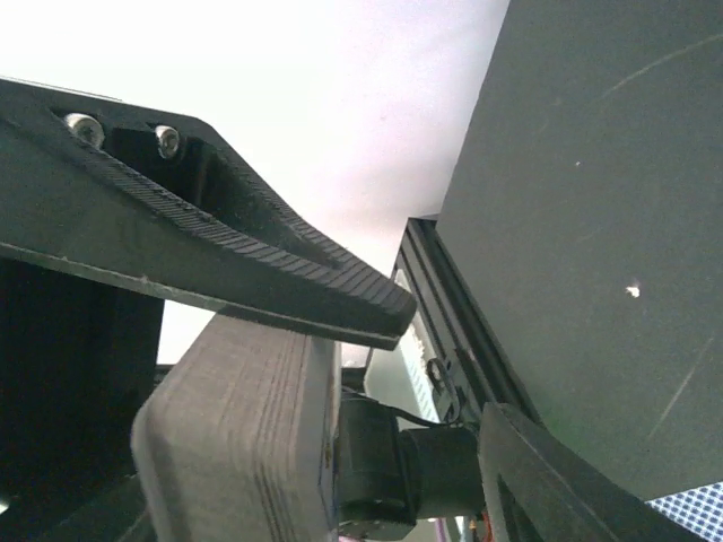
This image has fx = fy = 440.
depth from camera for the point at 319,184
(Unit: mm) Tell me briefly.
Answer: Looking through the camera, the point at 319,184 is about 529 mm away.
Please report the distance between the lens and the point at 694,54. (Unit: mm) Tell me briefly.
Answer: The depth of the point at 694,54 is 201 mm.
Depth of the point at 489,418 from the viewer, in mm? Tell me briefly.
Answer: The depth of the point at 489,418 is 88 mm.
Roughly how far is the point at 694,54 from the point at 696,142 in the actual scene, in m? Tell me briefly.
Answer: Between the point at 694,54 and the point at 696,142, the distance is 0.042 m.
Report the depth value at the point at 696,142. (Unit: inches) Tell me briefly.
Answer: The point at 696,142 lies at roughly 7.7 in from the camera.
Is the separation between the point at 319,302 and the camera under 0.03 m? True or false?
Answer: False.
